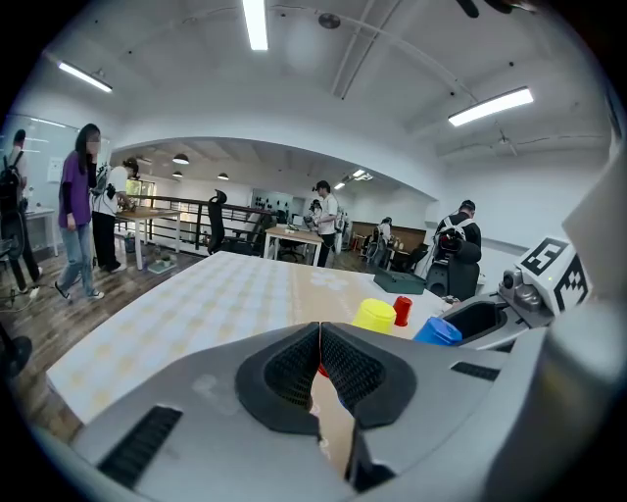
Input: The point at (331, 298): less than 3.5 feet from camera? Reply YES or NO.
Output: YES
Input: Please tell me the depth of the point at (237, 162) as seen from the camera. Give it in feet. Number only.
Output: 13.3
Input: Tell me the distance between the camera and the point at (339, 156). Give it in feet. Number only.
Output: 7.2
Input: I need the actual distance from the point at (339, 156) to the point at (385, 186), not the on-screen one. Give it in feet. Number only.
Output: 10.0
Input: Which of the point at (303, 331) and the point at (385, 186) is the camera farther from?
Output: point at (385, 186)
